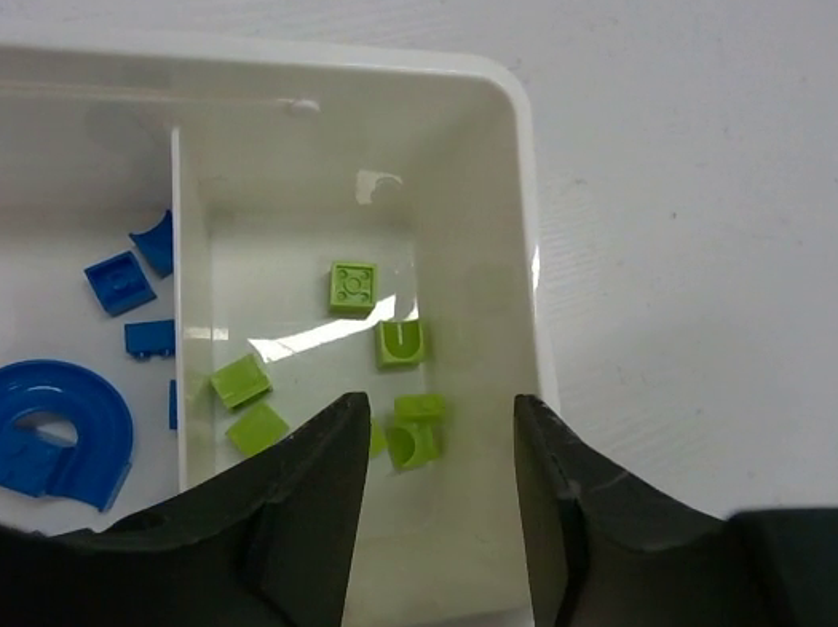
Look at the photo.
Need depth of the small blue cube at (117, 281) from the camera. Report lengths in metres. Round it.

0.21 metres

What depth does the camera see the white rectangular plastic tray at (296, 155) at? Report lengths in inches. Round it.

7 inches

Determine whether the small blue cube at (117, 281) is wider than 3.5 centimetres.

Nope

